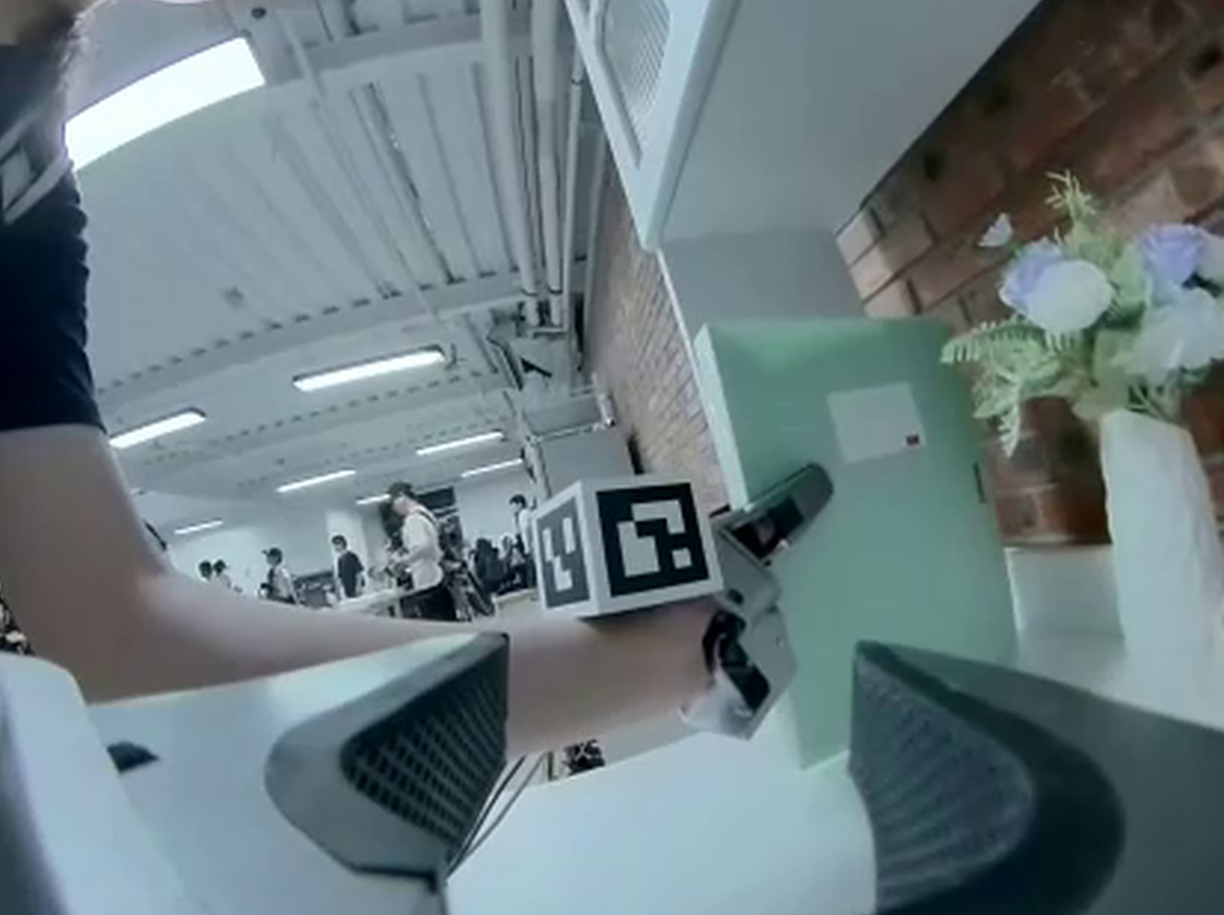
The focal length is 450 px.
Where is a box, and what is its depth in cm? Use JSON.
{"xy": [620, 543], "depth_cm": 20.2}
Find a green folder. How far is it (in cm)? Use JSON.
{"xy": [905, 564], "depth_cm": 31.1}
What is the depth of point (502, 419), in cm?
385.6
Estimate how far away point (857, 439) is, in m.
0.321
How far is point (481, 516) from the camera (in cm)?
369.5
